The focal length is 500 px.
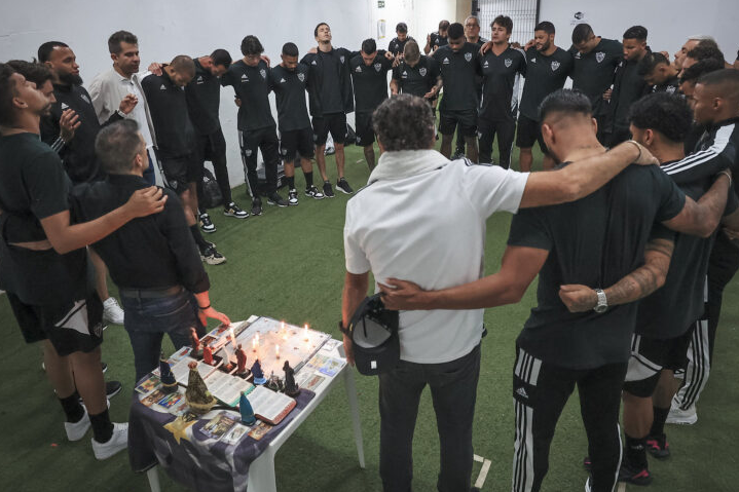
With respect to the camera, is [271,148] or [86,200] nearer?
[86,200]

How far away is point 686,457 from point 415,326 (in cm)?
189

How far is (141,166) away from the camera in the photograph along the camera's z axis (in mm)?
2091

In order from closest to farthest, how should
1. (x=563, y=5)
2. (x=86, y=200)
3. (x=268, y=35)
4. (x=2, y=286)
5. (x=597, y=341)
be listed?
(x=597, y=341), (x=86, y=200), (x=2, y=286), (x=268, y=35), (x=563, y=5)

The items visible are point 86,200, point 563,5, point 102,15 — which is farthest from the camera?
point 563,5

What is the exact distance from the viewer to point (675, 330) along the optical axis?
1.98m

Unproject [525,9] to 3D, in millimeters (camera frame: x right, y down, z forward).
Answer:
(3126, -4692, 10239)

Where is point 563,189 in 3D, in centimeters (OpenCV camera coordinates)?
(55, -16, 141)

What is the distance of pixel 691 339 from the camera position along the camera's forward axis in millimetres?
2361

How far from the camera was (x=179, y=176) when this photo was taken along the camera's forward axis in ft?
16.5

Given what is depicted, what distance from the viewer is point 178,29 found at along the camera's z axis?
19.6 feet

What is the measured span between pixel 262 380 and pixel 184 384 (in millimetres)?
317

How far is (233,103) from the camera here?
685cm

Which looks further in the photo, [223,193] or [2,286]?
[223,193]

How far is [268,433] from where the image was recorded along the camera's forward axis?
179 cm

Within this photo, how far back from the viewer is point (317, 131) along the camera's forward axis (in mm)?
6687

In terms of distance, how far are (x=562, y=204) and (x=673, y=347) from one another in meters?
1.12

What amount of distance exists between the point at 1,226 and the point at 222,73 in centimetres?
378

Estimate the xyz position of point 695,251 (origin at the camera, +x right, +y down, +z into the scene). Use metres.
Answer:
(1.26, 0.02, 1.91)

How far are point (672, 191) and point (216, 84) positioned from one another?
5012 mm

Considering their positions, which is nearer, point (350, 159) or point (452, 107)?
point (452, 107)

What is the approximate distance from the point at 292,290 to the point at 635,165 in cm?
321

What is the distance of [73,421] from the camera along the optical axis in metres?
2.85
